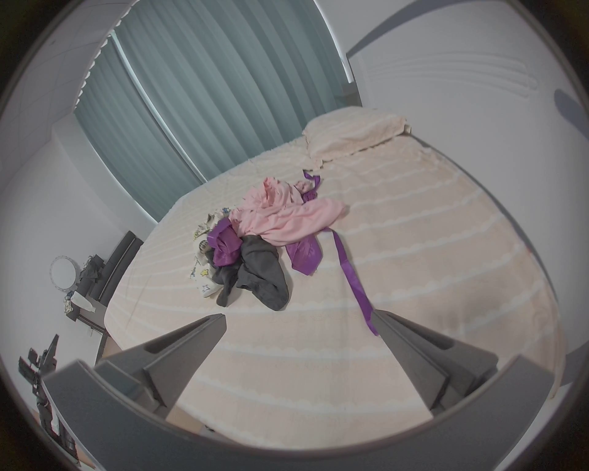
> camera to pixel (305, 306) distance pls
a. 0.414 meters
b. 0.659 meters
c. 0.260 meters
c. 0.260 meters
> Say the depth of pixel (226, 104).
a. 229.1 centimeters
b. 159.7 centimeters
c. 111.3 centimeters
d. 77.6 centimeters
c. 111.3 centimeters
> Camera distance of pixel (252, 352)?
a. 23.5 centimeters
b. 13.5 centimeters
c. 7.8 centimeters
a. 23.5 centimeters
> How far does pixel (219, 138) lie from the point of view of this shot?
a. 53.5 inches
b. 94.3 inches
a. 53.5 inches
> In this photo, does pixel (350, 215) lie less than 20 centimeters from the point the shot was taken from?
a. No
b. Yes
a. No
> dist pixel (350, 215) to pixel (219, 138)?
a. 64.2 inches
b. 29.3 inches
a. 64.2 inches
